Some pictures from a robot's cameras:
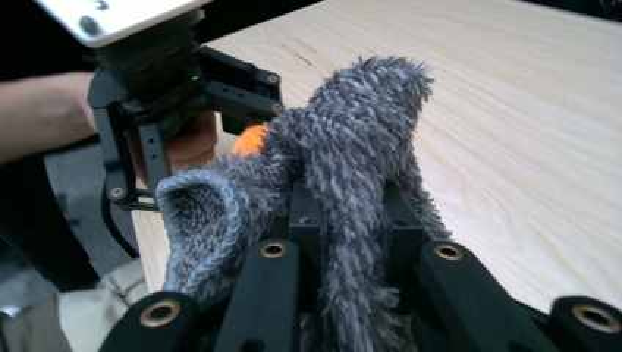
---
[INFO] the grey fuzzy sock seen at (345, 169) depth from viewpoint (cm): 8.1
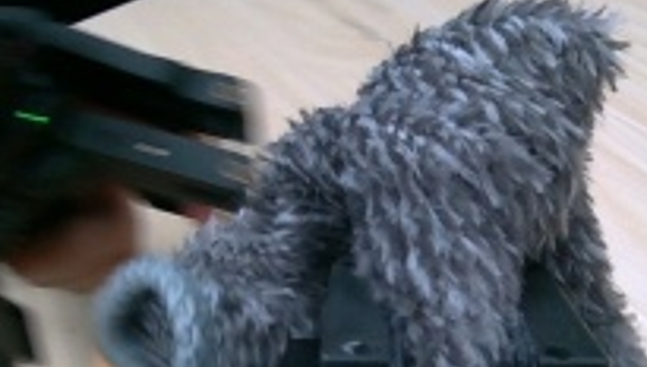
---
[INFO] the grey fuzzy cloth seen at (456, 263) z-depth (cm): 7.8
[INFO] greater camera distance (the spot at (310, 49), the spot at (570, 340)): spot at (310, 49)
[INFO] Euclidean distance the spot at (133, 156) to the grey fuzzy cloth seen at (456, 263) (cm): 11.2
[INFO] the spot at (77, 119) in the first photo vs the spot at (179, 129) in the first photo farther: spot at (77, 119) in the first photo
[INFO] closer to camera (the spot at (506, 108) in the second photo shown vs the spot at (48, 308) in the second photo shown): spot at (506, 108) in the second photo shown
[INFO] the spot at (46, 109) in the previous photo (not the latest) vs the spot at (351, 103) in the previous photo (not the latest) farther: spot at (46, 109) in the previous photo (not the latest)
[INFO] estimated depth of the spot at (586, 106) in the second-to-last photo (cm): 30.0
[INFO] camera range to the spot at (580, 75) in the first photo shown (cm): 33.4
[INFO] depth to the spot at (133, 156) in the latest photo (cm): 17.1
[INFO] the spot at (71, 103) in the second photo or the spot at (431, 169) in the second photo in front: spot at (431, 169) in the second photo
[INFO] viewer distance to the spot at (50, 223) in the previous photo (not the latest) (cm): 41.5
